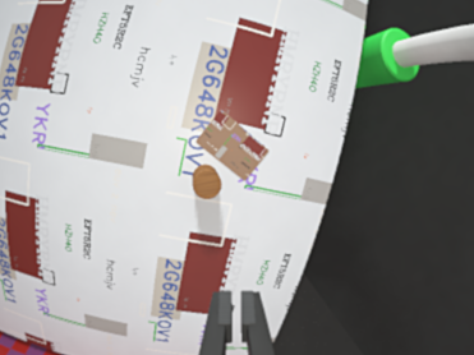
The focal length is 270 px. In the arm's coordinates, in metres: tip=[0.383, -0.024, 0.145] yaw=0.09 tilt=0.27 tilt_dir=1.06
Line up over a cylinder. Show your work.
Cylinder: pixel (206, 181)
Spot straight below the gripper: (207, 190)
Offset right in the image ≈ -0.004 m
Offset up in the image ≈ 0.023 m
Image right, in the arm's axes = (cos(yaw), sin(yaw)) = (cos(0.09), sin(0.09)) = (0.996, 0.090)
Image up, in the arm's axes = (-sin(yaw), cos(yaw)) = (-0.090, 0.996)
Move = offset right × image right + offset up × image up = -0.004 × (0.996, 0.090) + 0.023 × (-0.090, 0.996) = (-0.006, 0.023) m
Target = tip + move = (0.383, -0.024) + (-0.006, 0.023) = (0.377, -0.001) m
Length of the move = √((-0.006)² + 0.023²) = 0.024 m
Lined up to begin with (within 0.02 m)? 0.024 ≥ 0.02, so no
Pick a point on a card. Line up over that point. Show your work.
Card: pixel (231, 146)
Spot straight below the gripper: (207, 190)
Offset right in the image ≈ 0.033 m
Offset up in the image ≈ 0.059 m
Image right, in the arm's axes = (cos(yaw), sin(yaw)) = (cos(0.09), sin(0.09)) = (0.996, 0.090)
Image up, in the arm's axes = (-sin(yaw), cos(yaw)) = (-0.090, 0.996)
Move = offset right × image right + offset up × image up = 0.033 × (0.996, 0.090) + 0.059 × (-0.090, 0.996) = (0.028, 0.062) m
Target = tip + move = (0.383, -0.024) + (0.028, 0.062) = (0.411, 0.038) m
Length of the move = √(0.028² + 0.062²) = 0.068 m
Lined up to begin with (within 0.02 m)? 0.068 ≥ 0.02, so no
